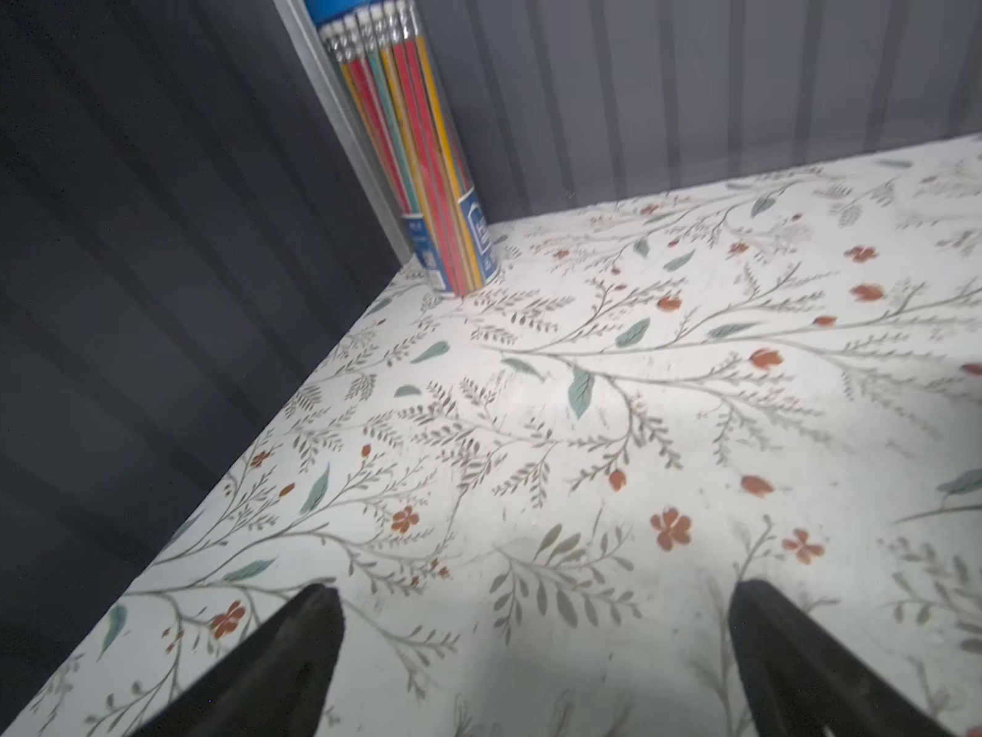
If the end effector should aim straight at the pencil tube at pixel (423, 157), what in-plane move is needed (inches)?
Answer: left by 3.1, up by 3.2
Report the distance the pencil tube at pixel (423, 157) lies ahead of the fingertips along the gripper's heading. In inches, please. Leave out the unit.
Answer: 10.7
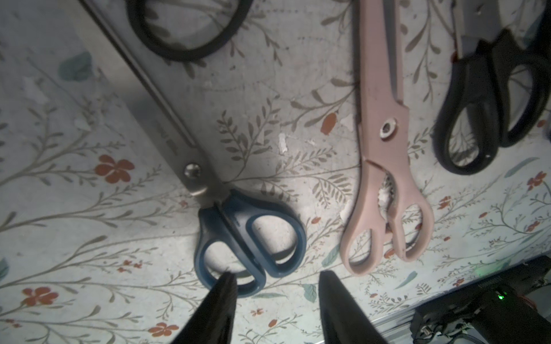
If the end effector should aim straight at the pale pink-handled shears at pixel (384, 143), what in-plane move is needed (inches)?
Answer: right by 2.3, up by 2.1
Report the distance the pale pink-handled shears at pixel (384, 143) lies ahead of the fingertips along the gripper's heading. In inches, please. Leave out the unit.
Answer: 1.4
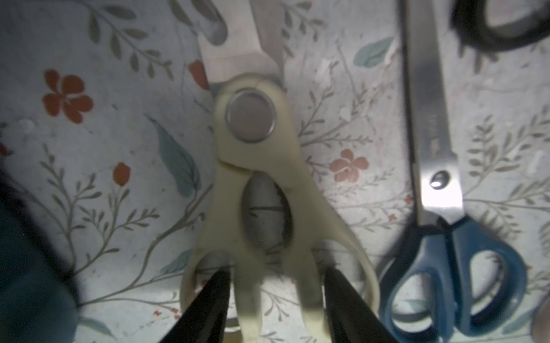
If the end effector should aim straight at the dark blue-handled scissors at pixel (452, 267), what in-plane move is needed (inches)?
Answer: right by 3.1, up by 0.5
